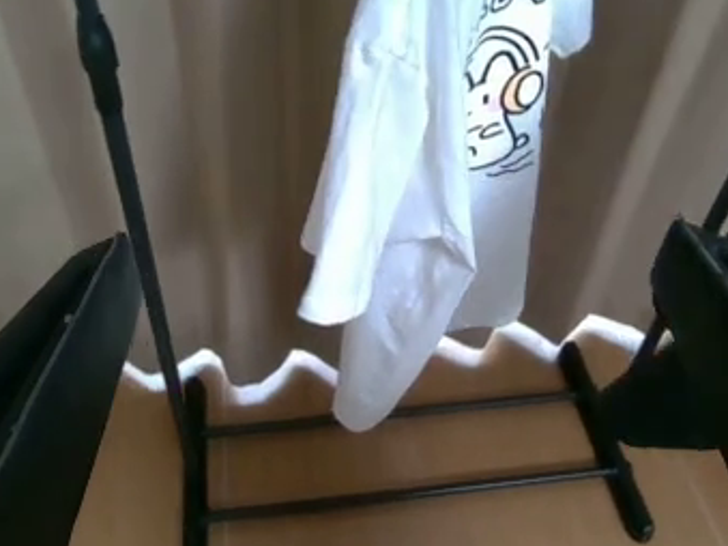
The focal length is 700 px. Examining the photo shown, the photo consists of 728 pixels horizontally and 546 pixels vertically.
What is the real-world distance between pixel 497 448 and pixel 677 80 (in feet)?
2.310

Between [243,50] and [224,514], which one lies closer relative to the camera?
[243,50]

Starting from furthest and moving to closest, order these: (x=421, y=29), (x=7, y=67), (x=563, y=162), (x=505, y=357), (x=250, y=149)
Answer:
1. (x=505, y=357)
2. (x=563, y=162)
3. (x=250, y=149)
4. (x=7, y=67)
5. (x=421, y=29)

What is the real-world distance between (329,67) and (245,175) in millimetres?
196

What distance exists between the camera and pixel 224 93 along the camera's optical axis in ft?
2.909

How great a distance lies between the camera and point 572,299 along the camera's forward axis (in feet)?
4.444

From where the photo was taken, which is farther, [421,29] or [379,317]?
[379,317]

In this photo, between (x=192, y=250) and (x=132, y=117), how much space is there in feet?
0.907

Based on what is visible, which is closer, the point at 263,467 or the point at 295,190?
the point at 295,190

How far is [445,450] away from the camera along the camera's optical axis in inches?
51.63

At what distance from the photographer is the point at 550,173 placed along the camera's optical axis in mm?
1192

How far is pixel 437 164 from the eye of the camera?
0.562 meters

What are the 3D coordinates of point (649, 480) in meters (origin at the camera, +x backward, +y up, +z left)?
(-1.282, -0.377, -0.518)

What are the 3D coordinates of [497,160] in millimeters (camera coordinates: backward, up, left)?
(-852, 136, -159)

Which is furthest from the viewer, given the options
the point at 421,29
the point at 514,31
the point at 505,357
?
the point at 505,357

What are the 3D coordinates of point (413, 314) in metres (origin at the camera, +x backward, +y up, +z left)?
(-0.740, -0.043, -0.050)

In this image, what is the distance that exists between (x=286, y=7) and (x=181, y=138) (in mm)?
231

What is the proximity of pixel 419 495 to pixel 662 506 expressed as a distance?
433 mm

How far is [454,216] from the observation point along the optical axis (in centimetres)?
59.4

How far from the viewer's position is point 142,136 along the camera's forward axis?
94.3cm

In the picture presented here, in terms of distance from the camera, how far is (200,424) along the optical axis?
1.305 metres

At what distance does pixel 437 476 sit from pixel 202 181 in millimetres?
674

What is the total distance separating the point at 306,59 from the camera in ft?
3.009
